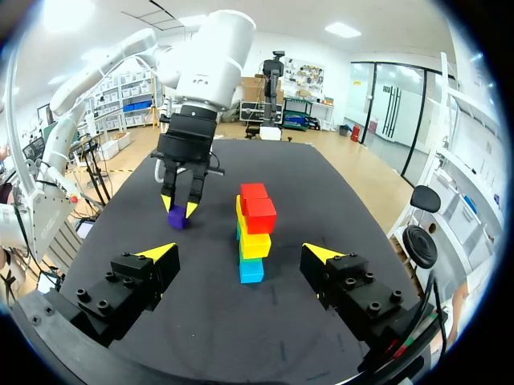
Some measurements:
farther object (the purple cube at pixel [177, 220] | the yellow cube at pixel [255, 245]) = the purple cube
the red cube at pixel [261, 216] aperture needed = 0.033 metres
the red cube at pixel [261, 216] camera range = 0.178 metres
